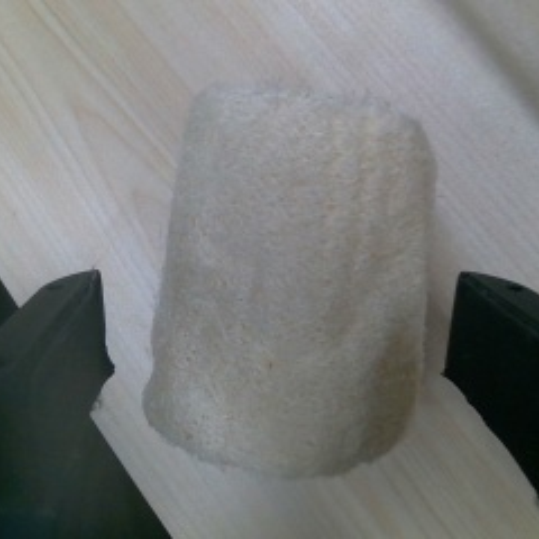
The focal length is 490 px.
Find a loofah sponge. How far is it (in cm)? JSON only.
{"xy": [295, 279], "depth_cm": 9.6}
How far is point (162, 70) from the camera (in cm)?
16.5
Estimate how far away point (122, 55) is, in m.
0.170
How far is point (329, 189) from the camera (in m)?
0.095
